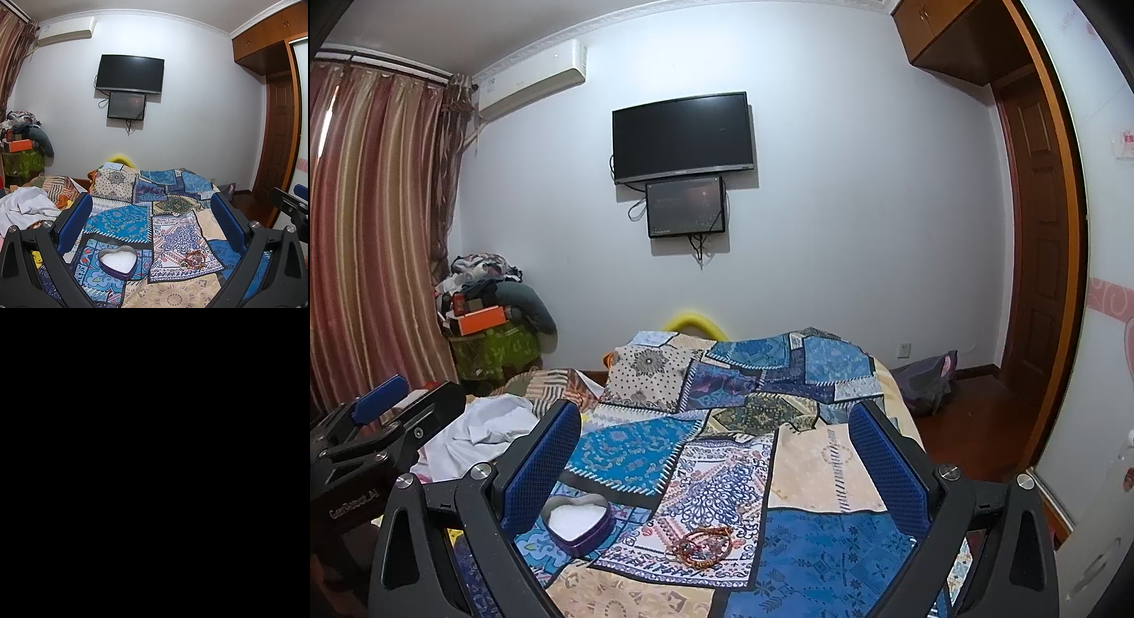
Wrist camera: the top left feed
[request] Depth of the spot at pixel (85,52) from the viewer? Roughly is fine. Say it as you would aloud.
[reply] One hundred thirty-two centimetres.
[request] I'm trying to figure out if the TV at (130,73) or the purple heart-shaped tin at (118,263) is closer to the camera. Which?
[reply] The purple heart-shaped tin.
[request] What's the depth of the spot at pixel (103,101) in this frame? Roughly is fine. Say it as you would aloud.
[reply] One hundred forty-nine centimetres.
[request] From where this photo was taken, how far away is the spot at pixel (249,109)? Roughly is fine. Say it as you would aloud.
[reply] One hundred seventy-seven centimetres.
[request] which one closer to camera, the spot at pixel (79,67) or the spot at pixel (74,193)?
[reply] The spot at pixel (74,193).
[request] Let me know the depth of the spot at pixel (224,154). Roughly is fine. Say it as you would aloud.
[reply] One hundred eighty-five centimetres.
[request] Camera distance of the spot at pixel (115,83)? Roughly is fine. Say it as you would aloud.
[reply] One hundred forty-one centimetres.
